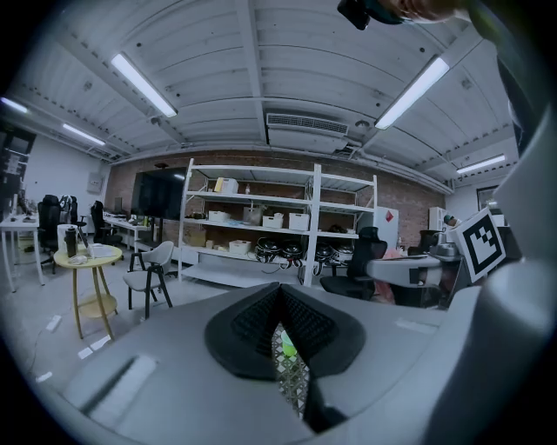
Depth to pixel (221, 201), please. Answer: 8 ft
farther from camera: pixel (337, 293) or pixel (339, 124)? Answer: pixel (339, 124)
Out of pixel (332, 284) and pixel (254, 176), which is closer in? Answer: pixel (332, 284)
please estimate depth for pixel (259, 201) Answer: 7 ft
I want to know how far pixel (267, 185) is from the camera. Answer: 8 ft
